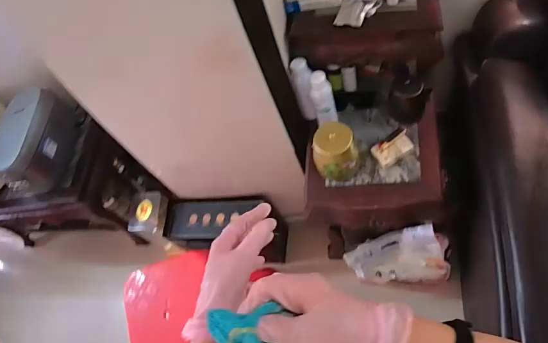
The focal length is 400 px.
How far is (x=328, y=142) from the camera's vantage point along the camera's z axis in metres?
0.86

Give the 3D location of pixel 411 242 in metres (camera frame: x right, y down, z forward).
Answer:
(0.370, 0.194, 1.015)

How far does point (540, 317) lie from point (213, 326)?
1.988 feet

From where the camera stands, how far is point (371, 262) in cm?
105.0

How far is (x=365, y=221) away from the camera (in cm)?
94.1

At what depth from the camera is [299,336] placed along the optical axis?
0.964ft

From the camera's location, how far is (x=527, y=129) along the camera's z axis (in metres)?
0.73

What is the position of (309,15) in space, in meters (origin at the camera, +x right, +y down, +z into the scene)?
(0.059, -0.348, 0.838)

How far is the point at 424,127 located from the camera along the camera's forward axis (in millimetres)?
948

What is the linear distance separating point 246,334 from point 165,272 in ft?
2.62

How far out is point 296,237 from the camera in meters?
1.36

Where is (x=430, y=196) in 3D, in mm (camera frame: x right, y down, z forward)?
(361, 56, 867)

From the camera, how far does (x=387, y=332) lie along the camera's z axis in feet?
0.97

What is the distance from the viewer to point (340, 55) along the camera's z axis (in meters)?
0.87
